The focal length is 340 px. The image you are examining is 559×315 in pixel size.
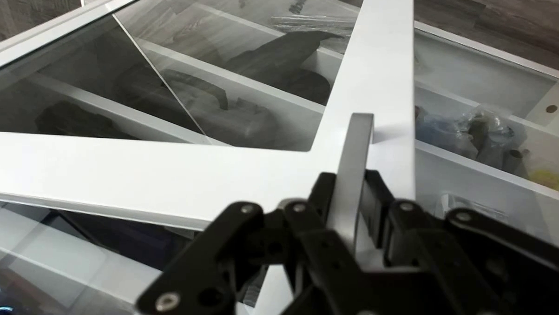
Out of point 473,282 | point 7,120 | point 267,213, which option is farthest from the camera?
point 7,120

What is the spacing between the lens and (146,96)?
2.179ft

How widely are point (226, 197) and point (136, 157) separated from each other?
7.4 centimetres

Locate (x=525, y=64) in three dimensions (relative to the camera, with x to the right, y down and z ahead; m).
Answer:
(0.752, -0.284, 1.034)

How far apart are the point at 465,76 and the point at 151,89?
0.96 m

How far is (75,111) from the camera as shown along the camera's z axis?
55.5 centimetres

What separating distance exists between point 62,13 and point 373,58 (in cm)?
182.9

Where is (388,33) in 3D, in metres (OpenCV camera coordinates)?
(0.115, -0.131, 0.359)

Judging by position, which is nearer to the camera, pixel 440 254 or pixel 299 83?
pixel 440 254

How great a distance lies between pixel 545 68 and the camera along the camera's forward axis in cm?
104.3

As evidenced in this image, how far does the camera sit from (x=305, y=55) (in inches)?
34.59

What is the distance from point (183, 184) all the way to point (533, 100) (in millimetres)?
1259

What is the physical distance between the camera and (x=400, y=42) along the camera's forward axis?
33.9 centimetres

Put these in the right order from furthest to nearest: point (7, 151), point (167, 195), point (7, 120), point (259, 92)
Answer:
point (259, 92) → point (7, 120) → point (7, 151) → point (167, 195)

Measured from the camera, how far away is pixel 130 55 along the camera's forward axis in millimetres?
708

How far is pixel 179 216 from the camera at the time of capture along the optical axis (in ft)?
0.59

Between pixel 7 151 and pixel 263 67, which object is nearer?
pixel 7 151

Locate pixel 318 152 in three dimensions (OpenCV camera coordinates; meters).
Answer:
(0.024, -0.003, 0.209)

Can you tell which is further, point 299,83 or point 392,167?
point 299,83

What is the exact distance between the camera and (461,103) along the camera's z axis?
33.92 inches

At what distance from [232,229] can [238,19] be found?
35.03 inches

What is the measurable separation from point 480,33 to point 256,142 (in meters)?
0.97

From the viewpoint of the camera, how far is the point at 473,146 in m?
0.83
